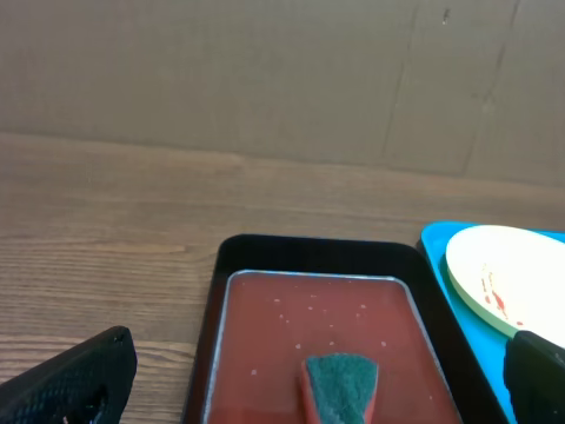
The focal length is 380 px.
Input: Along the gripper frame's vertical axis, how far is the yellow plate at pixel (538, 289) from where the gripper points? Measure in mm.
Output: Down 173 mm.
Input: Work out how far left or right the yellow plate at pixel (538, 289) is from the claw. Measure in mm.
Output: Right 227 mm.
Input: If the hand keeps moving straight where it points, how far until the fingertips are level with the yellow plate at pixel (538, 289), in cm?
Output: Around 25.1 cm.
